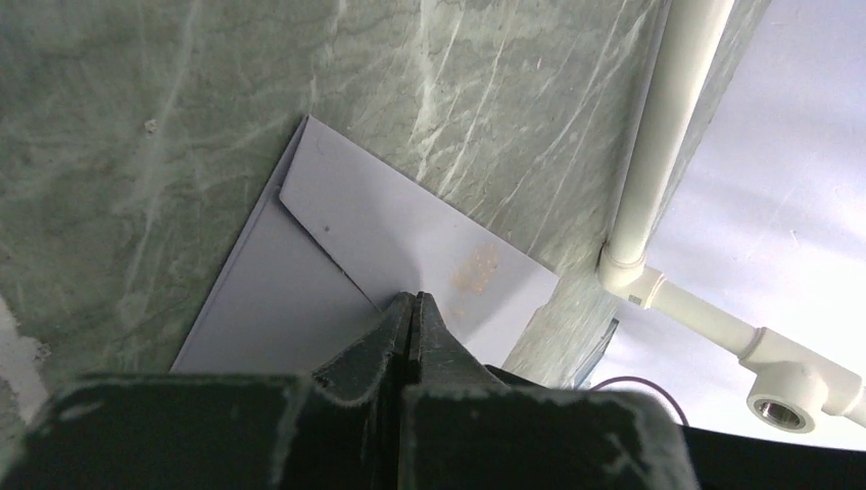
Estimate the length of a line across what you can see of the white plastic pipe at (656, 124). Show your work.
Physical size ≈ 2.5 cm
Edges: (641, 119), (684, 134)
Apparent size = √((684 − 641)² + (134 − 119)²) = 46 px
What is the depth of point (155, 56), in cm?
6.4
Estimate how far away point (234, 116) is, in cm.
7.7
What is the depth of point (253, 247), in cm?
9.3
